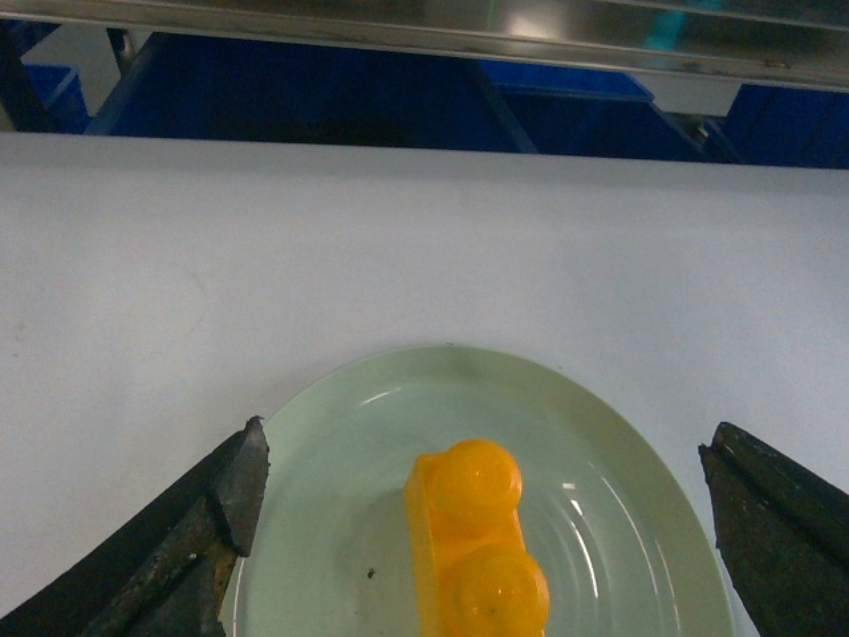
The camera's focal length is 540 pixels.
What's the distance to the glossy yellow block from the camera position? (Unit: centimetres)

The glossy yellow block sits about 14.5 centimetres away.

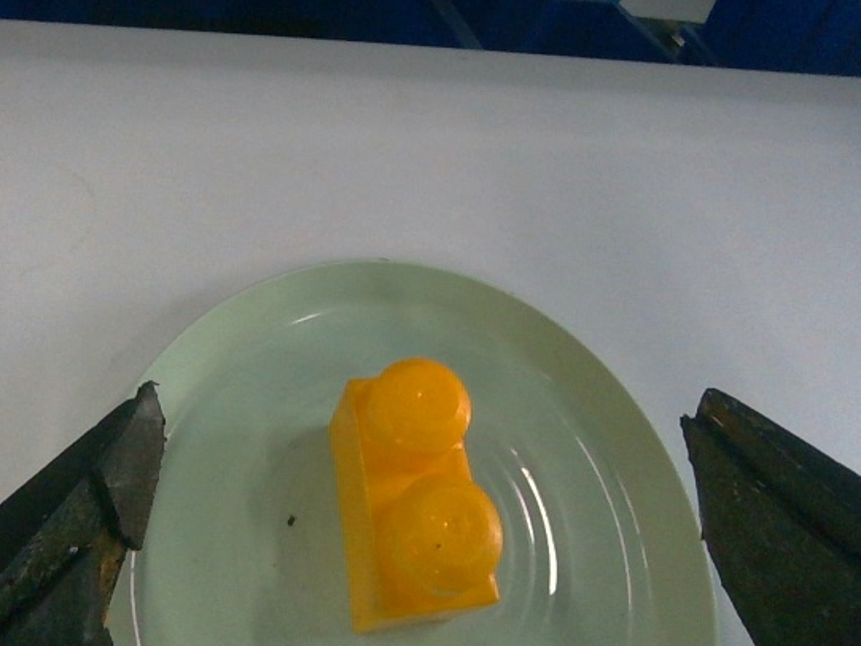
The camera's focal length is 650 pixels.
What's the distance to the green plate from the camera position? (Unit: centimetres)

The green plate sits about 18.4 centimetres away.

